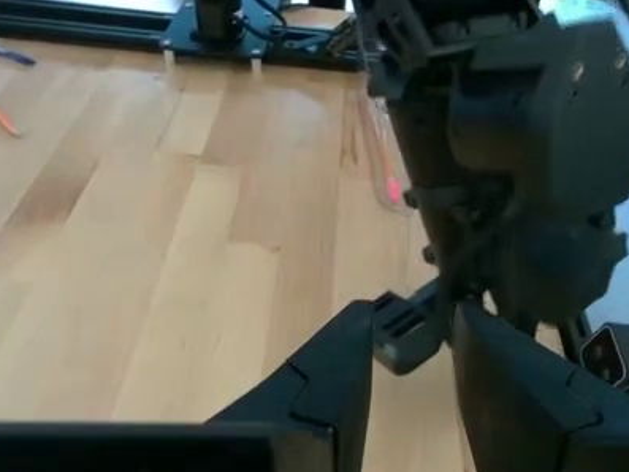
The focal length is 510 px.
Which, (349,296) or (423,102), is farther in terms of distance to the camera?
(349,296)

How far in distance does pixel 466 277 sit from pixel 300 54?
459 mm

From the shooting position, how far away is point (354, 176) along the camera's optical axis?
0.525 m

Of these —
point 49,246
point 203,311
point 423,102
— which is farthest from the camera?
point 49,246

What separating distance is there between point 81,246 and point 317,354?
419mm

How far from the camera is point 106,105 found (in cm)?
58.9

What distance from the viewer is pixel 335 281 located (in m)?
0.434

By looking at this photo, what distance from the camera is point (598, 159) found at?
7.64 inches

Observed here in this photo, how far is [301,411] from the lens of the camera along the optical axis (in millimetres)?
62

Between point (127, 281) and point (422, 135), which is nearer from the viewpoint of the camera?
point (422, 135)

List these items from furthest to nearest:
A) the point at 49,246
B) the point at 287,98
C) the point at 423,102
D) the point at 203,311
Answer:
1. the point at 287,98
2. the point at 49,246
3. the point at 203,311
4. the point at 423,102

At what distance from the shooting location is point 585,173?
0.632 ft

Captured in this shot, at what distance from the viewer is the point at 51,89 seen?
605 mm

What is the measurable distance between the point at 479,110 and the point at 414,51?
0.046m

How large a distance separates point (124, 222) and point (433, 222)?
0.988 feet

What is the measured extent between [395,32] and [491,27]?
4.9 cm

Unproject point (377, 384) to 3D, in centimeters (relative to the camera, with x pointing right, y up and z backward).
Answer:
(4.7, -10.8, -37.0)

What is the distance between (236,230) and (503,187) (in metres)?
0.268

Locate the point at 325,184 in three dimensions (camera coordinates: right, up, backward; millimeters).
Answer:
(13, 51, -515)

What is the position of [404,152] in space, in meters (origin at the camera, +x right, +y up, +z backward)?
(0.049, 0.045, -0.273)

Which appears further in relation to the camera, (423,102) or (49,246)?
(49,246)

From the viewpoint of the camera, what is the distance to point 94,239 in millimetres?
456

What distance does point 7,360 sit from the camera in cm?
37.8
